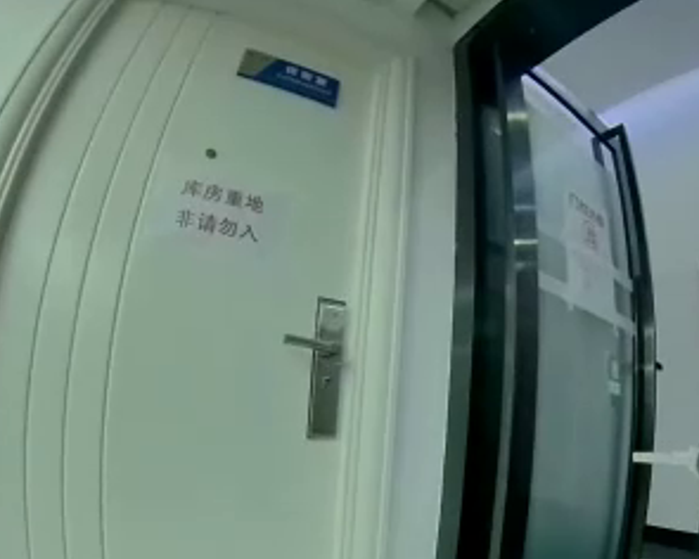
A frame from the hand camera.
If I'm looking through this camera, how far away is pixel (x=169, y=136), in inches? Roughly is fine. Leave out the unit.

35

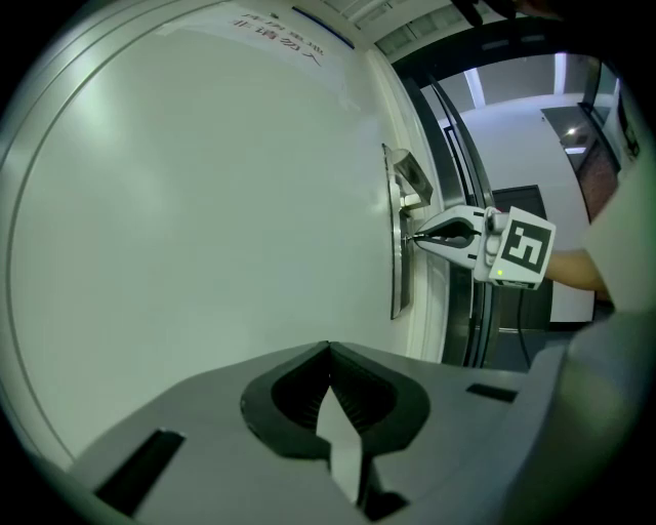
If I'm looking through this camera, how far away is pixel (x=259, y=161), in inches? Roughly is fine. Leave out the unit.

4

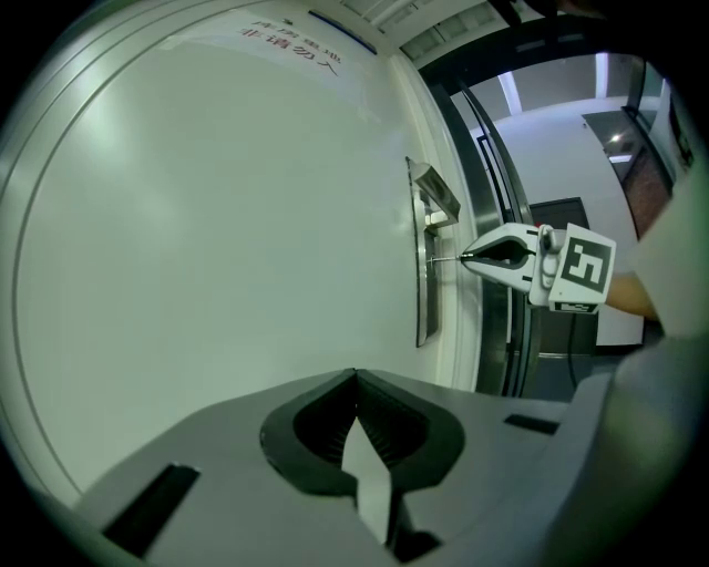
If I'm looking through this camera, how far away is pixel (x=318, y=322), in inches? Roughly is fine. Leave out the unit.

5

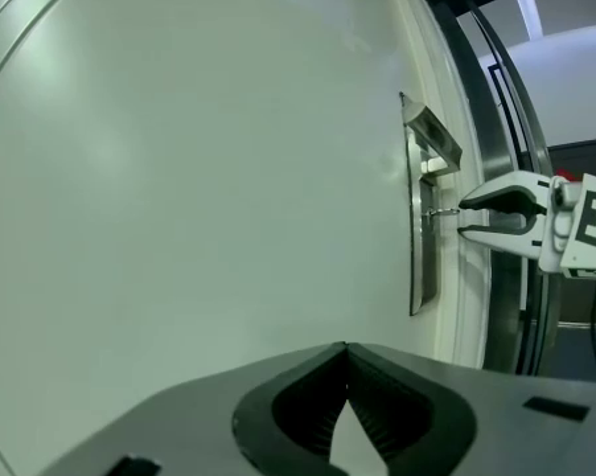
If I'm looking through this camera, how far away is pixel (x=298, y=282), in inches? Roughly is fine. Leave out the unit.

6

